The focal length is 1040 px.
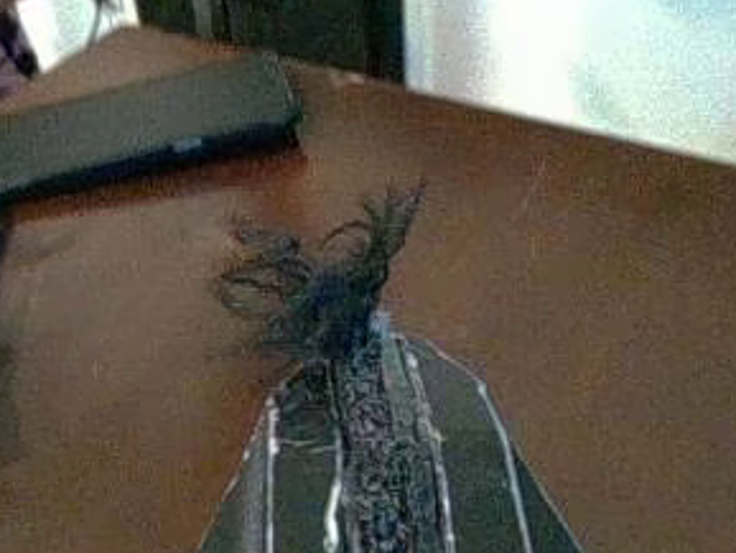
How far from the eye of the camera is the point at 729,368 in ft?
1.124

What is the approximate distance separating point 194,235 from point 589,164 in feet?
0.533

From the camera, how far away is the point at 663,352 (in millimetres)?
350

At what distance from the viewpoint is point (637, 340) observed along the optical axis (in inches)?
14.00

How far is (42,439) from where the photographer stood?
34.3cm

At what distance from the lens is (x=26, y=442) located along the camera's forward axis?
1.125ft

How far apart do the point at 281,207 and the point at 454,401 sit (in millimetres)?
347

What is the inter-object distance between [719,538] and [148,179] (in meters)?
0.275

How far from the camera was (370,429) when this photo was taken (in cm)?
8.5

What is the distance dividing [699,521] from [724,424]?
0.123 ft

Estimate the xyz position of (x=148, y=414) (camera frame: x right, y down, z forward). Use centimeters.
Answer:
(-7.5, 4.7, 34.8)

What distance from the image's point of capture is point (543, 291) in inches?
14.82

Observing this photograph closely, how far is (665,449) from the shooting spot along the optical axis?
1.050 feet

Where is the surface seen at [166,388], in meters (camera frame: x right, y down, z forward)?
(-0.070, 0.039, 0.356)

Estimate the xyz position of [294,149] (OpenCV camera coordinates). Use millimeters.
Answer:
(-34, -57, 463)

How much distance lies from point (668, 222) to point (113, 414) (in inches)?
8.43

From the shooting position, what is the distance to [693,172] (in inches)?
16.58
